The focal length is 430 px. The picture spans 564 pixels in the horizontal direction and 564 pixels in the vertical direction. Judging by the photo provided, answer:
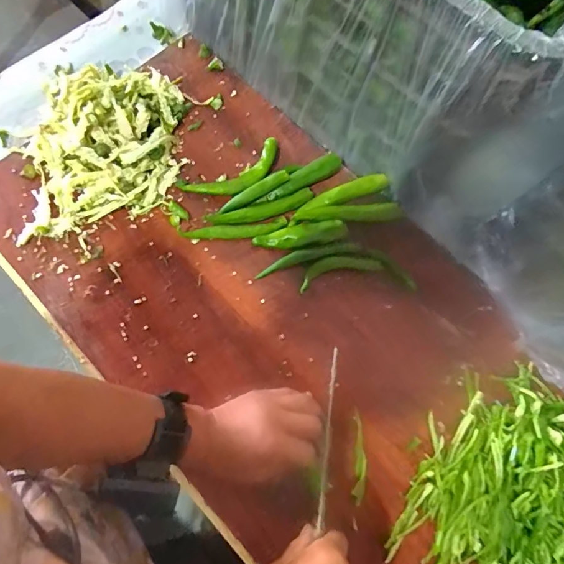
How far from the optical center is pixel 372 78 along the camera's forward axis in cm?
42.8

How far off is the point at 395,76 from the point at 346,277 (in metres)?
0.221

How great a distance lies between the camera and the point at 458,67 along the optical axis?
0.344 m

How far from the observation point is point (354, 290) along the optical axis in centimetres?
51.6

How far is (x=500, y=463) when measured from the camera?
462 mm

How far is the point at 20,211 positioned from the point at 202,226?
0.727 ft

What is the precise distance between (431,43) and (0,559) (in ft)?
1.457

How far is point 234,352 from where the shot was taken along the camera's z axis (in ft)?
1.585

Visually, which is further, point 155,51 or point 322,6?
point 155,51

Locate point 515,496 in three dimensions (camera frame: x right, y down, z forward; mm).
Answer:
(224, 206, 452)

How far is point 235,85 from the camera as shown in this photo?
0.581 metres

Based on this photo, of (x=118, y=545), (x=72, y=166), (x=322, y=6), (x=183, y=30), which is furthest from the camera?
(x=183, y=30)

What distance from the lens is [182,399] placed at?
40.1 centimetres

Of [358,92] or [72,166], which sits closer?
[358,92]

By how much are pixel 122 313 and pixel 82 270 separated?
0.071m

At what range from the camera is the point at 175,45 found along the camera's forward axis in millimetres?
586

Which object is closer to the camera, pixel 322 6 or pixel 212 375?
pixel 322 6

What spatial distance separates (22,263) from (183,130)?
0.852ft

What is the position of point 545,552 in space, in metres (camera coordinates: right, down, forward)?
(0.242, 0.250, 0.439)

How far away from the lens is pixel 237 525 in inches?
17.56

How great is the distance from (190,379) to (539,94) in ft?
1.326

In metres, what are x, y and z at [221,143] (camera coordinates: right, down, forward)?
(-0.081, -0.184, 0.555)

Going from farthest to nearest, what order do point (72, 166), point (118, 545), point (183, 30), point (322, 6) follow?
point (183, 30) > point (72, 166) > point (322, 6) > point (118, 545)
